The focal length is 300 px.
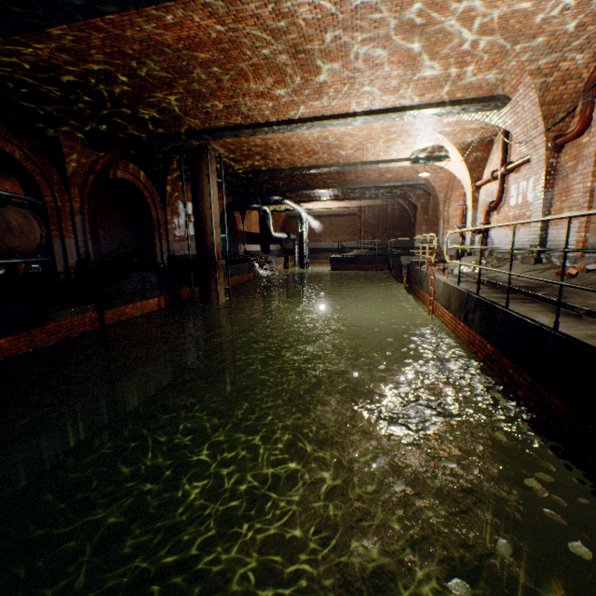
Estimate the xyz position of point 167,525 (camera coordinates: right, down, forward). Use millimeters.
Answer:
(-3048, 5304, 6941)

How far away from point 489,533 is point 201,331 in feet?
40.7

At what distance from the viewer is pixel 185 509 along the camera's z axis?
24.2ft

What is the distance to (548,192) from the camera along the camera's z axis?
284 inches

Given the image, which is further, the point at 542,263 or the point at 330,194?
the point at 330,194

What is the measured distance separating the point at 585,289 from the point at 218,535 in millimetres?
8126

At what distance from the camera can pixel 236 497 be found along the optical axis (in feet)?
25.4

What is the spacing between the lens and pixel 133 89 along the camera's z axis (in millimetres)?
7031

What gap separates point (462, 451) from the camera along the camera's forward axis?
21.7ft

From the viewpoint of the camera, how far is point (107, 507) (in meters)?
7.13

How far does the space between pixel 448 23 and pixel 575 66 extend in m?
2.98

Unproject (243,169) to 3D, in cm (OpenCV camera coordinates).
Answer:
(-245, -579, 1338)

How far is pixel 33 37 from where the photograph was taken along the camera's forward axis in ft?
16.1

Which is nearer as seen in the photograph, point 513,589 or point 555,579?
point 555,579

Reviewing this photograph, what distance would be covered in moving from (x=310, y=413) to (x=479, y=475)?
21.8ft

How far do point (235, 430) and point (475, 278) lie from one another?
8.93 meters

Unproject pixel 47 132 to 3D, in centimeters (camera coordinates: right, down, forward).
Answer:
(-722, -477, 860)

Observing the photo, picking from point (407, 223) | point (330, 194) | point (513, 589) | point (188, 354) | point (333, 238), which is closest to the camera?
point (513, 589)

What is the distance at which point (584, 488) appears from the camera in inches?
118

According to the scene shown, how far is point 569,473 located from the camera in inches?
127

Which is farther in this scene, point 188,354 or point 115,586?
point 188,354

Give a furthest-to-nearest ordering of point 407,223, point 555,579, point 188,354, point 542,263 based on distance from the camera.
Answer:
point 407,223, point 188,354, point 542,263, point 555,579

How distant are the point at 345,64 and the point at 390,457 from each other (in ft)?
32.2
